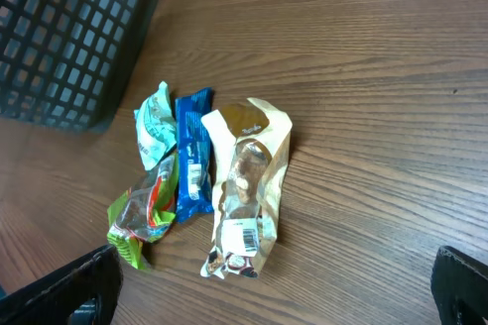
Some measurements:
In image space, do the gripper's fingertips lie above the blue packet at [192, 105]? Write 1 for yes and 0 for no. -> 0.
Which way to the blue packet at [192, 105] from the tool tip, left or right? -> Left.
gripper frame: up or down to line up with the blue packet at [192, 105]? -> Down.
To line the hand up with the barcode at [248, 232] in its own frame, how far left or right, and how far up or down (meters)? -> Left by 0.028 meters; down by 0.149 meters.
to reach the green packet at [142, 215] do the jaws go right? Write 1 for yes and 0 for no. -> 0
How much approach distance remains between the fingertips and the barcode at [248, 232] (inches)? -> 7.6 inches.
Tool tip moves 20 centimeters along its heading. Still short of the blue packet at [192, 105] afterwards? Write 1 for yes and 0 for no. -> 1
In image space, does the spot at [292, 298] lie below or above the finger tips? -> Below.
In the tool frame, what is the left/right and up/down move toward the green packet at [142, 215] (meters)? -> Left by 0.175 meters; down by 0.187 meters.
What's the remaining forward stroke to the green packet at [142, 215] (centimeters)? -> 27.0 centimeters.
